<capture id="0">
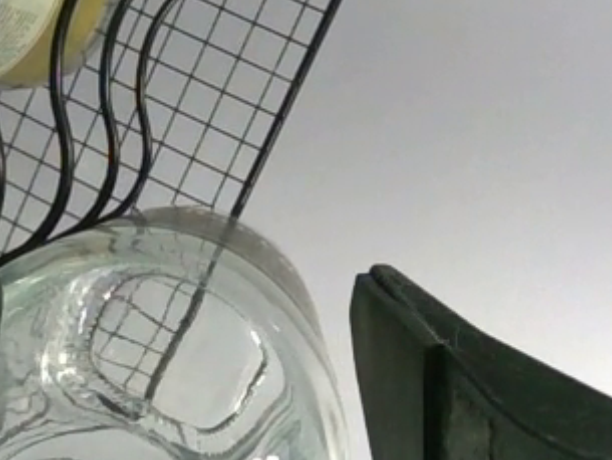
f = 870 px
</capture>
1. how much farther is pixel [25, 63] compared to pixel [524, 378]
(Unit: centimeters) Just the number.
15.5
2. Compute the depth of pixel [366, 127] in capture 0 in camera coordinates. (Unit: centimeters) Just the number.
47.5
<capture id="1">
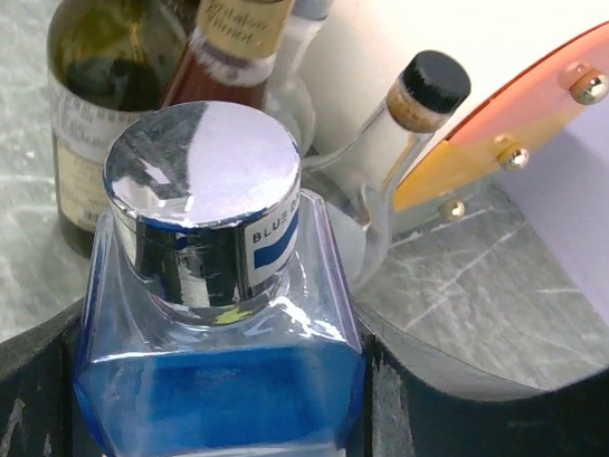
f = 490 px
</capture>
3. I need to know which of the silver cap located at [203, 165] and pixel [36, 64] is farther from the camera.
pixel [36, 64]
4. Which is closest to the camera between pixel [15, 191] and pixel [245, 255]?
pixel [245, 255]
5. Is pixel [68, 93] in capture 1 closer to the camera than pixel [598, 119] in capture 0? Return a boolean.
True
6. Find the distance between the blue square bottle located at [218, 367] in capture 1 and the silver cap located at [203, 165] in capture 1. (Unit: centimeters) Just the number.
3.9
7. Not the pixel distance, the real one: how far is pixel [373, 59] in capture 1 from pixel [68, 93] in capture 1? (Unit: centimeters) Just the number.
20.5
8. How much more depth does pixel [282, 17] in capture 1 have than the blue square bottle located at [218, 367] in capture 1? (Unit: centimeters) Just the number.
6.2
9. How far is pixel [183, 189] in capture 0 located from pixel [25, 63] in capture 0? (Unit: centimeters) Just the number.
21.2
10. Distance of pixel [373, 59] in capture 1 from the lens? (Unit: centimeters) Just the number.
34.4
